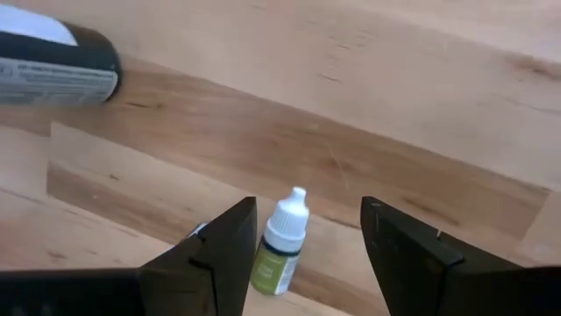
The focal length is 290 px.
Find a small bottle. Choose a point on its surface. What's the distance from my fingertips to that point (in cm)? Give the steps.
Where the fingertips would meet: pixel (312, 207), depth ~ 10.9 cm
Small bottle: pixel (277, 255), depth ~ 12.0 cm
Ahead = object depth - fingertip depth = 12.0 - 10.9 = 1.1 cm
Right of the fingertips ~ -1.4 cm
Down from the fingertips ~ 2.3 cm
Straight-line distance = sqrt(ahead**2 + right**2 + down**2) = sqrt(1.1**2 + (-1.4)**2 + 2.3**2) = 2.9 cm
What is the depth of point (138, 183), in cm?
14.5
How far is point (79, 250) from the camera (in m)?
0.163
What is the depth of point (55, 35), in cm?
10.4
